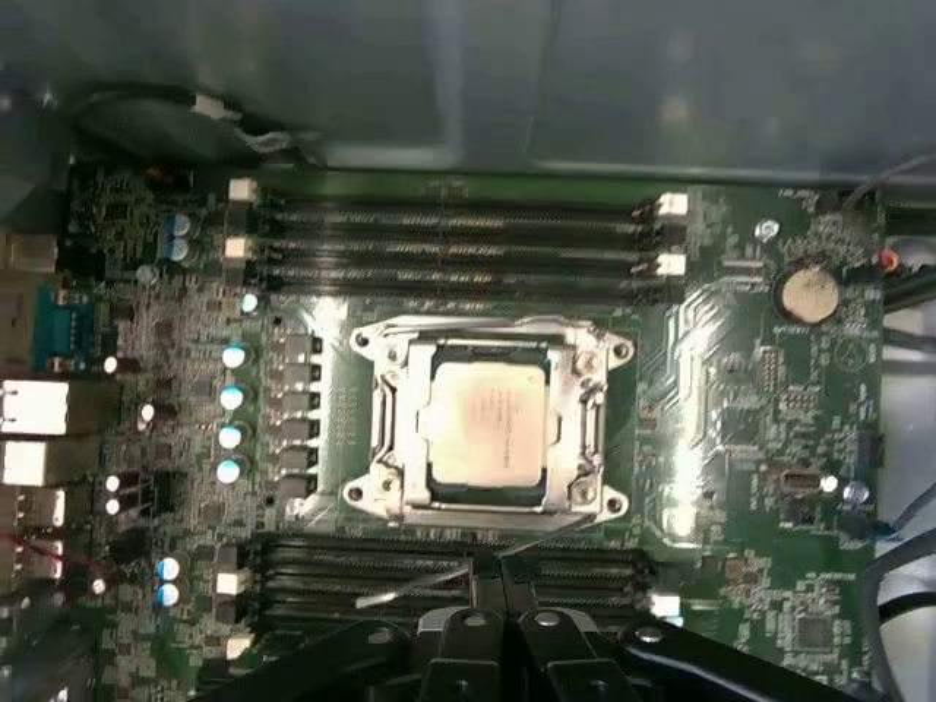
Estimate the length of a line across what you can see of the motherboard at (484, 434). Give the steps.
Actual size: about 28.7 cm
Edges: (100, 434), (878, 434)
Apparent size = 878 - 100 = 778 px
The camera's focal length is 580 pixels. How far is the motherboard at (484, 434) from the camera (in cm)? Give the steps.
Depth = focal length * actual size / apparent size = 580 * 28.7 / 778 = 21.4 cm
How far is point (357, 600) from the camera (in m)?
0.21
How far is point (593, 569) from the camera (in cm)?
21.0
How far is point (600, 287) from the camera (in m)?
0.21
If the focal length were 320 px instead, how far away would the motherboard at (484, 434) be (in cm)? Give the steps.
Depth = focal length * actual size / apparent size = 320 * 28.7 / 778 = 11.8 cm
